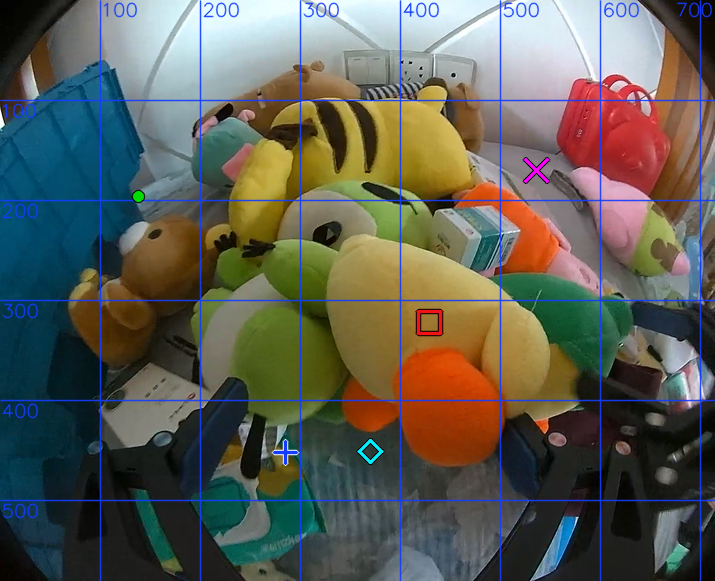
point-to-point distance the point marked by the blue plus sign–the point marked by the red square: 12.8 cm
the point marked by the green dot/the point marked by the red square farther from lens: the point marked by the green dot
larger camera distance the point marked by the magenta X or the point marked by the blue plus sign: the point marked by the magenta X
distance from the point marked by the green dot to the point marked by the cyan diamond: 65.0 cm
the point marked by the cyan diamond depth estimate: 19.4 cm
